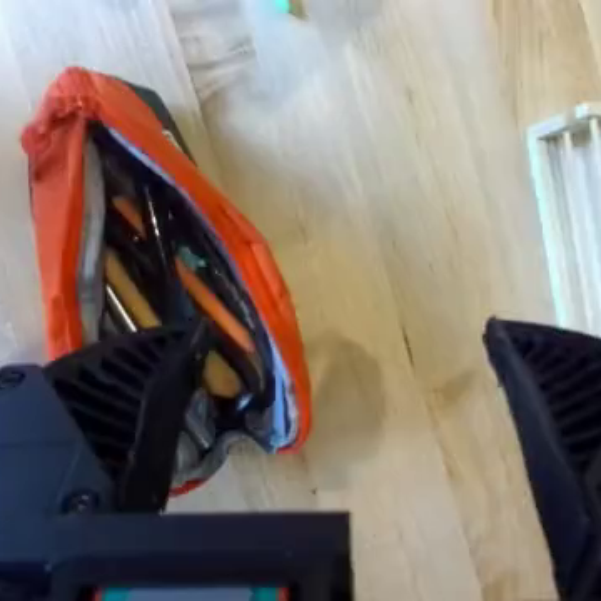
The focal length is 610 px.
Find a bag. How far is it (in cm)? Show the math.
Location: (156, 257)
Endpoints: (30, 125), (267, 450)
Span in the image = √((267 − 30)² + (450 − 125)²) = 402 px
True span ≈ 20.5 cm
Depth = focal length × true span ÷ span in the image = 610 × 20.5 ÷ 402 = 31.1 cm
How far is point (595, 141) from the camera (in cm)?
44.2
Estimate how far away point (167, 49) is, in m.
0.38
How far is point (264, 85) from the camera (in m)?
0.40
